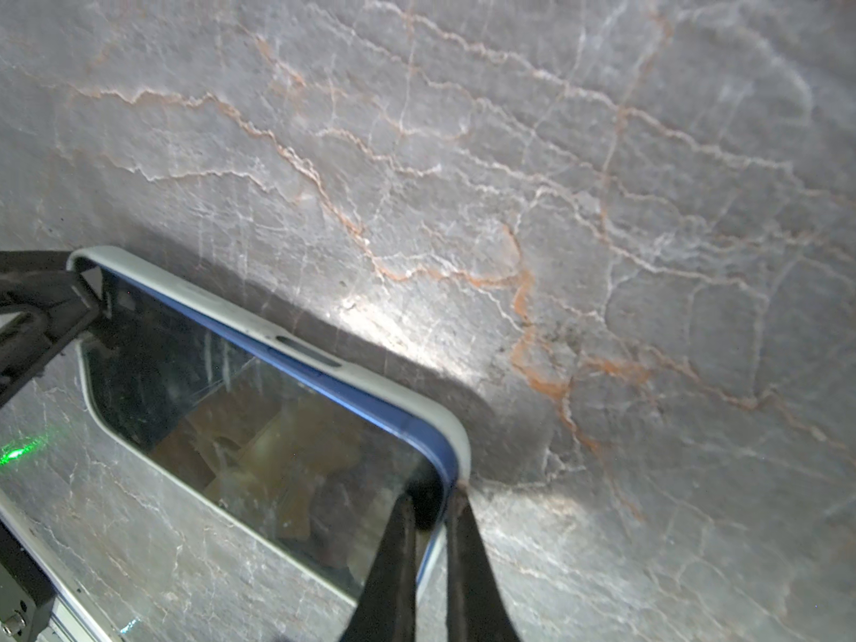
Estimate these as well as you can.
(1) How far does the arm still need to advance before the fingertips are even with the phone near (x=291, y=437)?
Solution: Approx. 2.0 centimeters
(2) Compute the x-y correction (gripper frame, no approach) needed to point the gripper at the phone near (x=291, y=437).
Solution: Left: 4.1 centimeters / up: 0.5 centimeters
